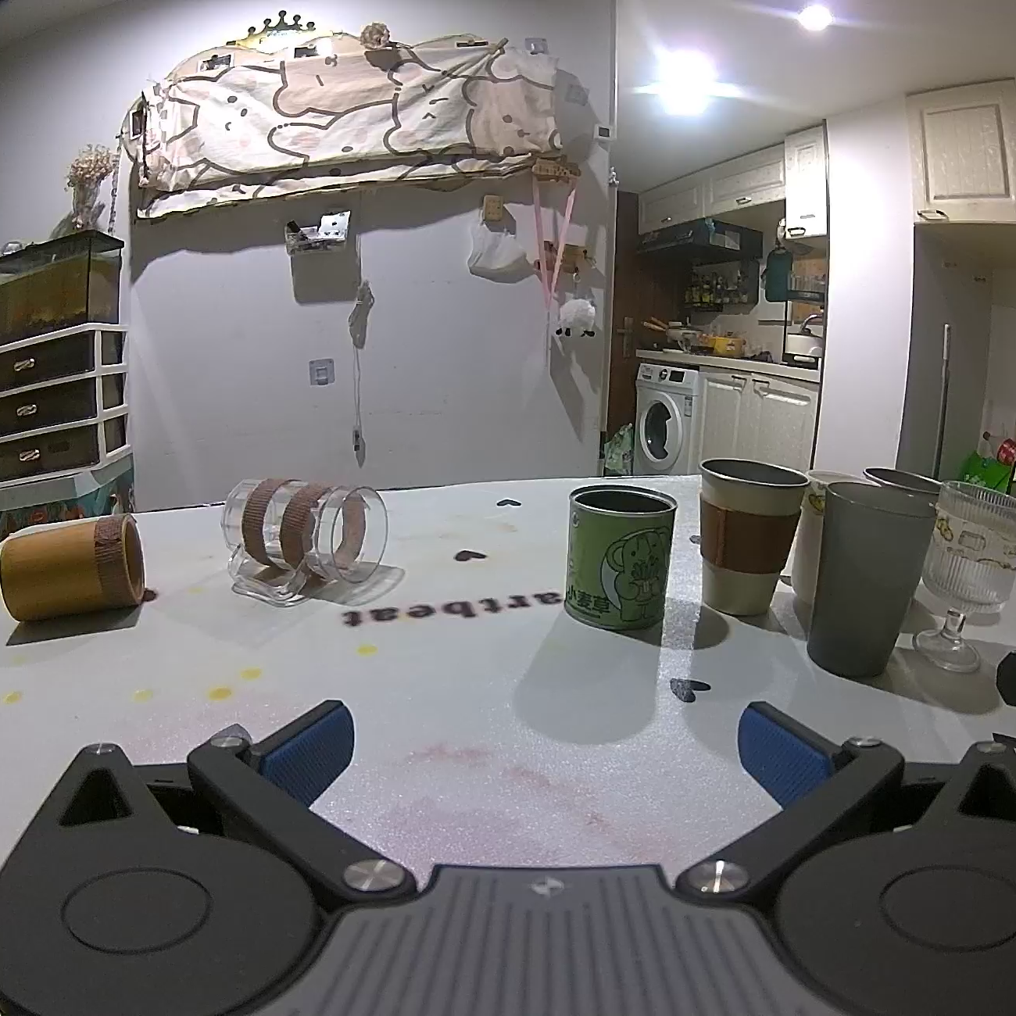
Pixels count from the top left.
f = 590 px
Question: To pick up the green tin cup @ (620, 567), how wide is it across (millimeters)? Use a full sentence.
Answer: The width of the green tin cup @ (620, 567) is 69 millimeters.

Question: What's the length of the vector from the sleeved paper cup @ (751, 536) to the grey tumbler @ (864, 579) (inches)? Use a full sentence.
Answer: The real-world distance between the sleeved paper cup @ (751, 536) and the grey tumbler @ (864, 579) is approximately 3.7 inches.

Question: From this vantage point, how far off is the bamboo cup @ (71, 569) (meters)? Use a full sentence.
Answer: Measured from the camera, the bamboo cup @ (71, 569) is 0.327 meters away.

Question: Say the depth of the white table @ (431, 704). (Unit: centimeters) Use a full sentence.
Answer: The white table @ (431, 704) lies at roughly 30.1 centimeters from the camera.

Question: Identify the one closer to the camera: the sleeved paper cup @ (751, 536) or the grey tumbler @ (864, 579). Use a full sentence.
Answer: Comparing how far the sleeved paper cup @ (751, 536) and the grey tumbler @ (864, 579) are from the camera, the nearer is the grey tumbler.

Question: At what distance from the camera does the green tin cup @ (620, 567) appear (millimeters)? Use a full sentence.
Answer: The distance between the lens and the green tin cup @ (620, 567) is 372 millimeters.

